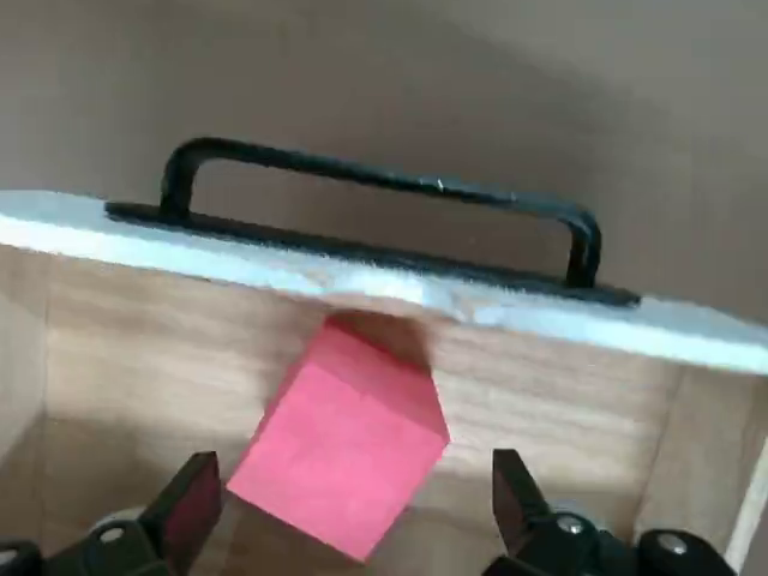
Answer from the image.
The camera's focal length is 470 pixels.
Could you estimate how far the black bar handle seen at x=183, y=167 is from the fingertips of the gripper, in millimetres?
122
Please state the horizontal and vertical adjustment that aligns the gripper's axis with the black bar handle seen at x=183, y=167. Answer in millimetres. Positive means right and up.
-67, 98
